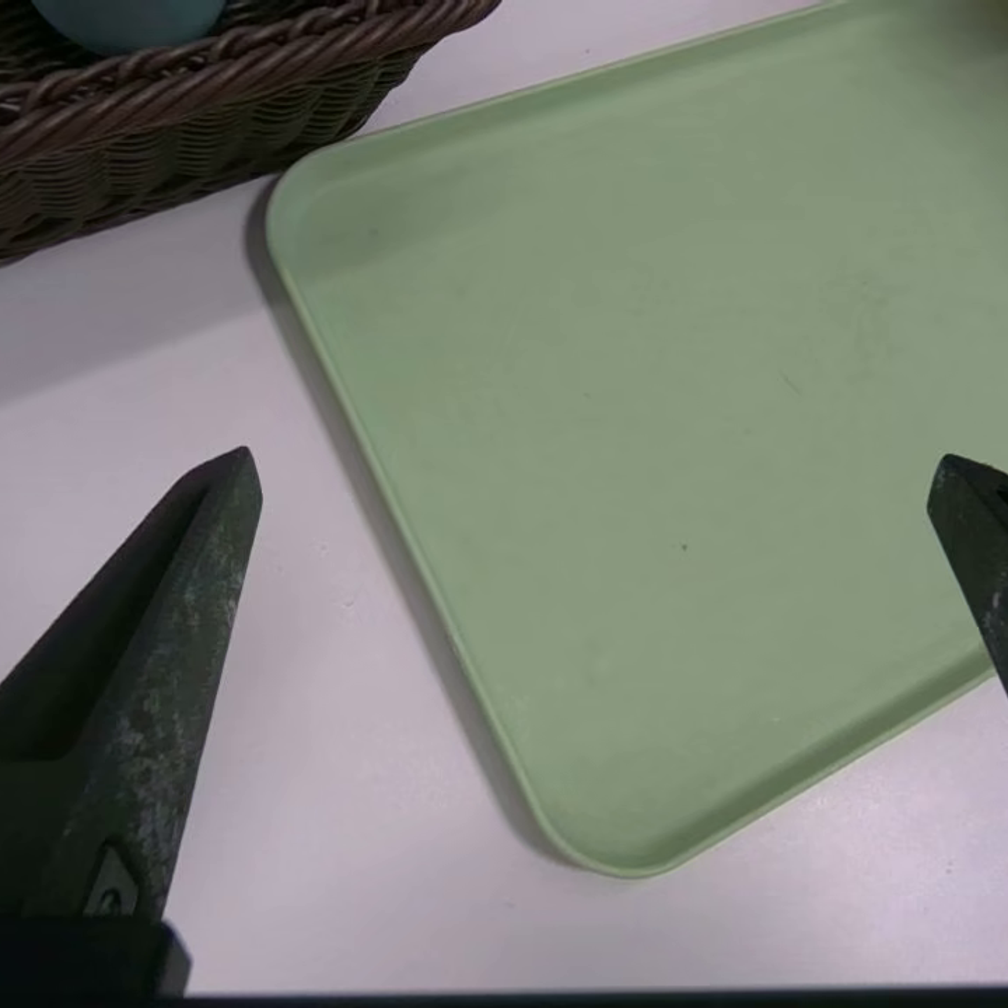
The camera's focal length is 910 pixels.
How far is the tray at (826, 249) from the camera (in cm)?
34.6
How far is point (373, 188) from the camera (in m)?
0.330
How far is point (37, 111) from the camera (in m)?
0.211
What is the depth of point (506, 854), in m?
0.278
